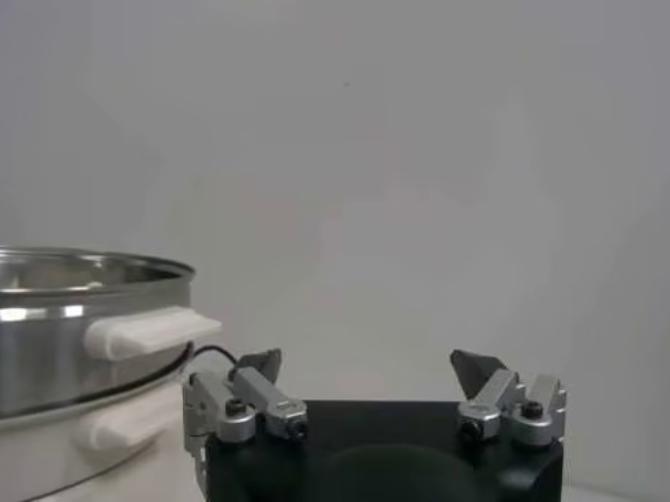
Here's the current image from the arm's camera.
The camera is separated from the surface at column 303, row 418 by 14.5cm.
From the camera's viewpoint, the closer of the surface at column 360, row 214 and the steamer at column 30, row 321 is the steamer at column 30, row 321.
In this photo, of the surface at column 464, row 161 and the surface at column 214, row 273, the one closer to the camera is the surface at column 464, row 161.
By my estimate, the surface at column 512, row 213 is 51.9cm from the camera.
The z-distance from the camera to the surface at column 549, row 262 is 50.6cm.
The depth of the surface at column 592, row 450 is 49.6cm.
The straight-line distance between the steamer at column 30, row 321 and the surface at column 303, row 418 is 19.9cm.
The actual distance between the surface at column 512, row 213 and the surface at column 592, row 450 is close to 28.6cm.
